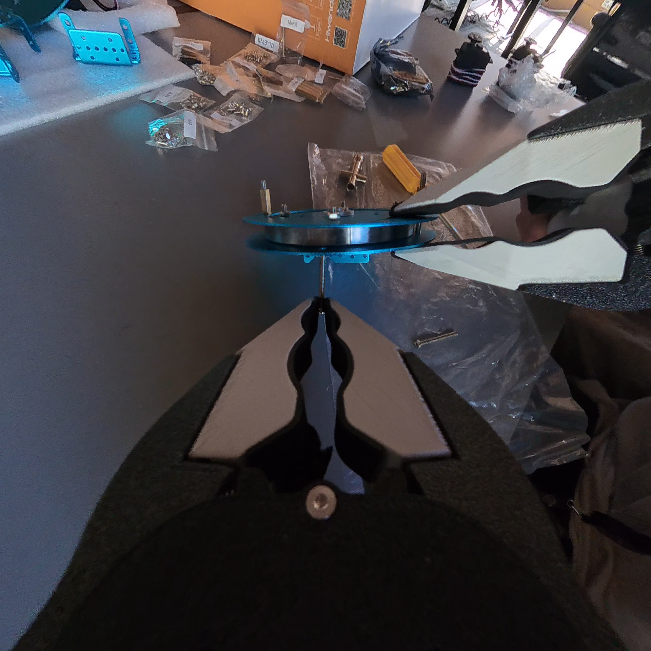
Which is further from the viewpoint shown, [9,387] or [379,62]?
[379,62]

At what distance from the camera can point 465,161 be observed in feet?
1.05

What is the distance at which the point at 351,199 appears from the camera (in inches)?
10.07

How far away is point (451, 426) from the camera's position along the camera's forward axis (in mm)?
70

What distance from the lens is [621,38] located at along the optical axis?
1.35 metres

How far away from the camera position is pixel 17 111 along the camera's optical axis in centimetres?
22.6

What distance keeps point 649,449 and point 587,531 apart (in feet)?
0.34

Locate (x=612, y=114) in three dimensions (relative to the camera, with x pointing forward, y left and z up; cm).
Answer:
(11.5, -12.1, 8.9)

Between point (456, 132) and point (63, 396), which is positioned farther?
point (456, 132)

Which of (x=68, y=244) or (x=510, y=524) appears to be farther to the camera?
(x=68, y=244)

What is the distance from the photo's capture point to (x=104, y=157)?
0.743ft

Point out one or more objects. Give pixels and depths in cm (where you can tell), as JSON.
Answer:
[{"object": "thin screw", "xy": [321, 278], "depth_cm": 15.6}, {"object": "orange box", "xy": [317, 42], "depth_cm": 34.1}, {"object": "yellow handle", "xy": [401, 167], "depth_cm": 27.2}, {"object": "loose screw", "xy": [435, 338], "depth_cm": 20.3}, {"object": "clear plastic bag", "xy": [458, 352]}, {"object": "brass standoff", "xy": [264, 200], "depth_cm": 18.5}]

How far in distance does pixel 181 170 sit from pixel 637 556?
49.1 cm

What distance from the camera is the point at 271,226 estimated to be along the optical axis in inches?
5.46

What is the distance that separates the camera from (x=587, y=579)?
23.1 centimetres

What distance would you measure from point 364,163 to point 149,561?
0.32 m

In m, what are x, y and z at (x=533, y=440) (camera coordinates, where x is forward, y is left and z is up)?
(0.182, -0.138, -0.077)

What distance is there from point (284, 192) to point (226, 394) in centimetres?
21.7
